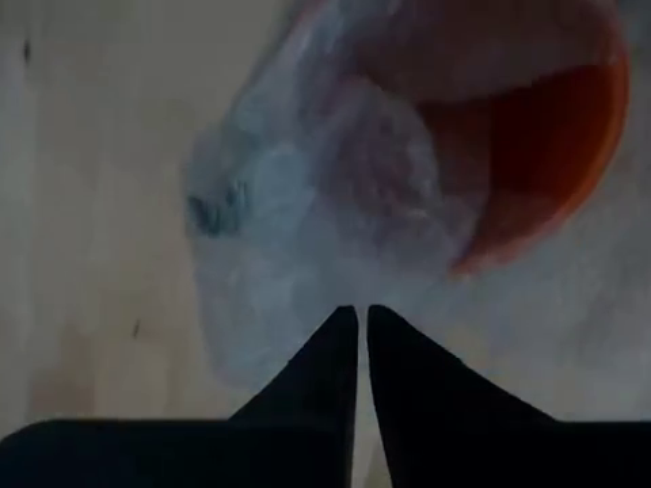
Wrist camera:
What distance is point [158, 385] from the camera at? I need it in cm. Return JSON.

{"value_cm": 26.2}

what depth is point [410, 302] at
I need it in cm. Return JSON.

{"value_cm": 23.9}

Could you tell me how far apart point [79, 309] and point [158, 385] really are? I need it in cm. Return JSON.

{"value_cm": 6.4}

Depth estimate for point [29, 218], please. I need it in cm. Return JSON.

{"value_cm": 23.9}

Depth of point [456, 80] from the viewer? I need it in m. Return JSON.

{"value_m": 0.207}

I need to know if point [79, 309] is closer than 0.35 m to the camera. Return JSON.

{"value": true}

